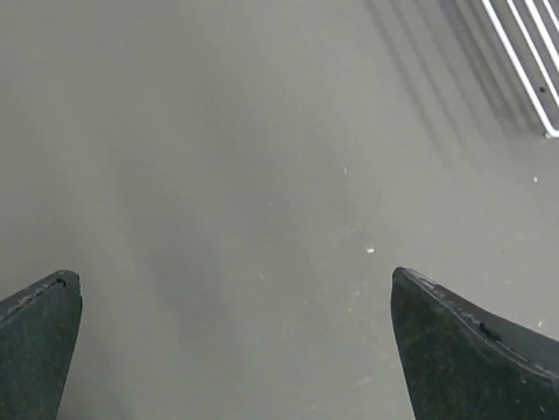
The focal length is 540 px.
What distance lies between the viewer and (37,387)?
0.370ft

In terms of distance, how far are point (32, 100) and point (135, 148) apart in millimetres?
61

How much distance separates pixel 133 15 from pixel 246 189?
0.120m

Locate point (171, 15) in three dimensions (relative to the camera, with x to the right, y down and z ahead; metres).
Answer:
(-0.064, -0.114, 0.309)

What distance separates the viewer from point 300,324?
297 millimetres

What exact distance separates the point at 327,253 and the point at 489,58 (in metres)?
0.181

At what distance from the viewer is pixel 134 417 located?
0.261 m

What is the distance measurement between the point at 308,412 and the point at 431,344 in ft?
0.615

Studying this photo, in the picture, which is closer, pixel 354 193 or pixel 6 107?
pixel 6 107

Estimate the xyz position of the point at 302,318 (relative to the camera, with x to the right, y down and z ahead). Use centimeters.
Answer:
(1.2, 6.0, 29.8)

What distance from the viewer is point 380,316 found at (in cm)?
31.2

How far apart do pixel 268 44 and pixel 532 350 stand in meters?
0.268

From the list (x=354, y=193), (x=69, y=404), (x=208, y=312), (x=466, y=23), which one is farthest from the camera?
(x=466, y=23)

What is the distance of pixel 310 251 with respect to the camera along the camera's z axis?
0.307m

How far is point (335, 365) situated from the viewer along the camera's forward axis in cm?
29.8

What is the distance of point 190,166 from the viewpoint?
29.5 centimetres

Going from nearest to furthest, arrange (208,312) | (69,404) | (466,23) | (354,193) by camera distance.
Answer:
(69,404), (208,312), (354,193), (466,23)

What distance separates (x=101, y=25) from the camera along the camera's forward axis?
0.296 m

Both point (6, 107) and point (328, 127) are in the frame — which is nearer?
point (6, 107)

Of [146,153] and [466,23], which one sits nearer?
[146,153]

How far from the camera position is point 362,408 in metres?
0.298

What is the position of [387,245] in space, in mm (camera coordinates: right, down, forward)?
(63, 21, 322)

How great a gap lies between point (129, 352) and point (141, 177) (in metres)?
0.093
